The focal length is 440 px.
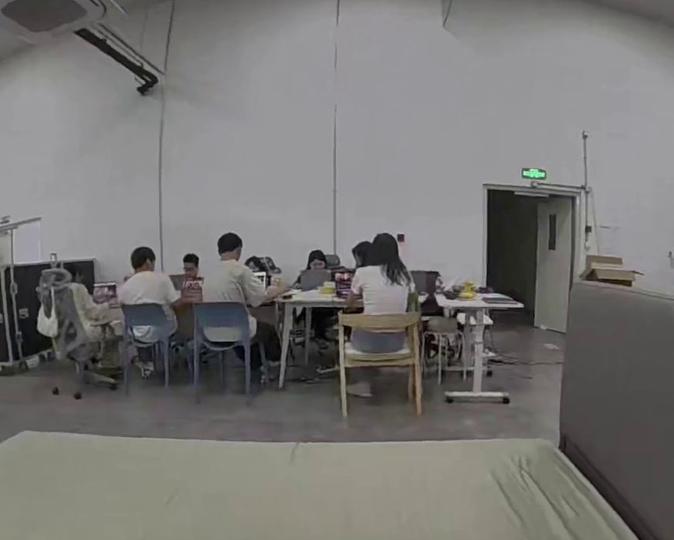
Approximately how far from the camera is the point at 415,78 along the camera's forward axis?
19.600 feet

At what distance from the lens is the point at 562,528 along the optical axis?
0.730m

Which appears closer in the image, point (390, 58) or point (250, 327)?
point (250, 327)

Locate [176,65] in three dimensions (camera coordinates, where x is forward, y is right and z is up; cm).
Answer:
(617.3, -248.7, 322.0)

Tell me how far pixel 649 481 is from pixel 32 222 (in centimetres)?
821.2

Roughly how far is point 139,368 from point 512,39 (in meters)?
6.688

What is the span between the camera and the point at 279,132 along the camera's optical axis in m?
6.091

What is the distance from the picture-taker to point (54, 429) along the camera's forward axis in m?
2.667

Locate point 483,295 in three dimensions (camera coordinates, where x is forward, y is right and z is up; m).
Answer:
(3.351, 1.155, -0.176)

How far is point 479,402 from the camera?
3.089 m

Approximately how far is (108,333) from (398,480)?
11.925 ft

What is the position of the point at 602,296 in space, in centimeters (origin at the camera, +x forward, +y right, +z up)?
(97.6, 66.8, -4.2)

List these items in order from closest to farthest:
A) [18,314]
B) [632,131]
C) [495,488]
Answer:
[495,488] < [18,314] < [632,131]

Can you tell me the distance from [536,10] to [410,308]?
5.924 metres

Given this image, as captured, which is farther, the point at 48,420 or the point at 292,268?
the point at 292,268

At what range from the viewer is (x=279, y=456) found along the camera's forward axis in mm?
1193

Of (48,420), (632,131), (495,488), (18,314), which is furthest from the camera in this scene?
(632,131)

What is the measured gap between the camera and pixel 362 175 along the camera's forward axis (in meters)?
6.036

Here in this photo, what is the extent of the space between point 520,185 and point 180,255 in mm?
4964

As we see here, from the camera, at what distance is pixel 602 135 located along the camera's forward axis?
580.5 centimetres

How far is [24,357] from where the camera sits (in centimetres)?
448.0

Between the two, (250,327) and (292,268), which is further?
(292,268)

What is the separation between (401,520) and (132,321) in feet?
10.584
